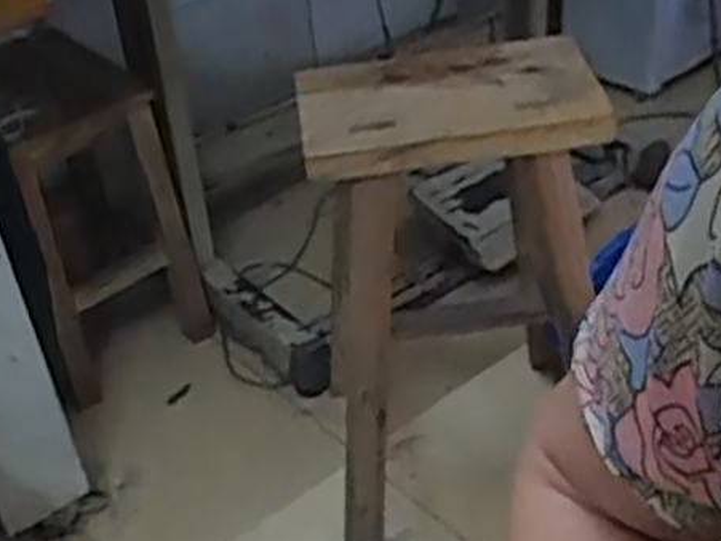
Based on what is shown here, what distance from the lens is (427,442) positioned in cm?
147.7

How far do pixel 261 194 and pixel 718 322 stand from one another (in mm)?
1670

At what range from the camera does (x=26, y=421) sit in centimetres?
128.3

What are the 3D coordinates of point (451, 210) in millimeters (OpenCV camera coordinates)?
(153, -101, 1802)

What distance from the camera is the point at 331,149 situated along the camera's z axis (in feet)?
3.527

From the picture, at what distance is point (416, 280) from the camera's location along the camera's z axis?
1.730 m

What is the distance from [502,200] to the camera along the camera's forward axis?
1.783m

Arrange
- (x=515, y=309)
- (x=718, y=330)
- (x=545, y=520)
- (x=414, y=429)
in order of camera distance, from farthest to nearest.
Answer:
(x=414, y=429) → (x=515, y=309) → (x=545, y=520) → (x=718, y=330)

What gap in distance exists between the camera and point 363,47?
1963 mm

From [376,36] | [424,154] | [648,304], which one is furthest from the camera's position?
[376,36]

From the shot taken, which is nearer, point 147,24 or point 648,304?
point 648,304

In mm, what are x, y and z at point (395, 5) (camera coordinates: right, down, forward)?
(64, -481, 1930)

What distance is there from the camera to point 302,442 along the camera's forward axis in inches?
58.43

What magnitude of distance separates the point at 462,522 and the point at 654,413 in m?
1.057

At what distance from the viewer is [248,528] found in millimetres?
1358

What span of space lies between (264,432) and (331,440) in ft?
0.316

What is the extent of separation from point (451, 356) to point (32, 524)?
623mm

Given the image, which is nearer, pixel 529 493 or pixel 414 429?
pixel 529 493

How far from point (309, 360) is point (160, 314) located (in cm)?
30.6

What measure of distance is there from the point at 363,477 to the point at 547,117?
0.490 m

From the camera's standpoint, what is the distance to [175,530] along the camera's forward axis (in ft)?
4.518

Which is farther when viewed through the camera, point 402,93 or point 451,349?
point 451,349

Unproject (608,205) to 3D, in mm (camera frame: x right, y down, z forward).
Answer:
(428, -112, 1864)
